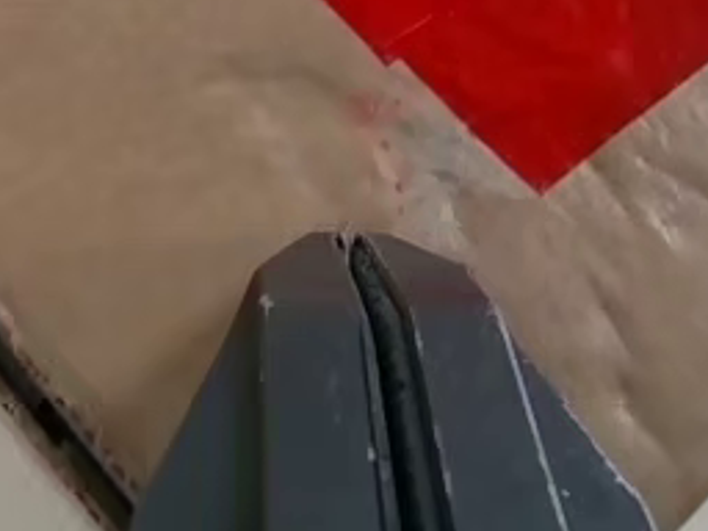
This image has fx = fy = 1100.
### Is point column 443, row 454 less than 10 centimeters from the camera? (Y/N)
Y

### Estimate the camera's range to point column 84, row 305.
9.8 centimeters

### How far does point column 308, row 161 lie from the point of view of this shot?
10.6 centimeters

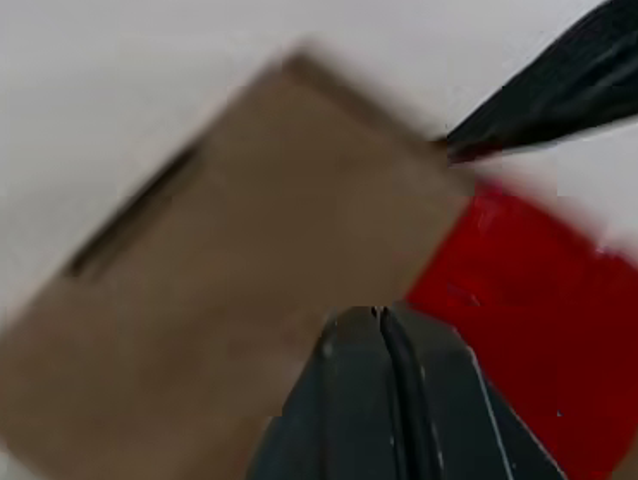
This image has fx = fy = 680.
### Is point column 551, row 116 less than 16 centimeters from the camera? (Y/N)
Y

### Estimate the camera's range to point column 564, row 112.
11.6 centimeters

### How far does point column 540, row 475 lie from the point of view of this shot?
6.0 centimeters

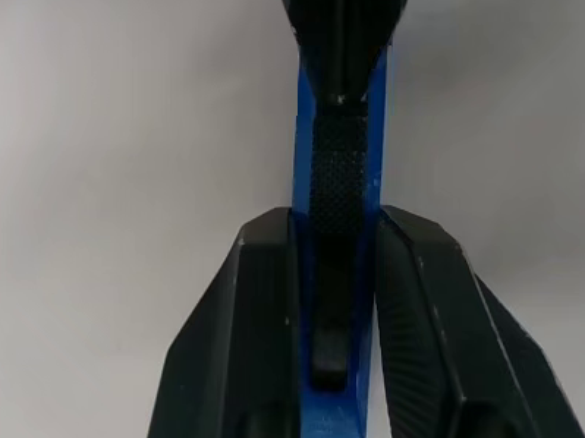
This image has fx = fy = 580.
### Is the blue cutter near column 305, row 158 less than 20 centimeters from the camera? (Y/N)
Y

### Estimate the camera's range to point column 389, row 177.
10.2 centimeters

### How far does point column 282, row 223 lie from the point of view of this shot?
8.5 centimeters

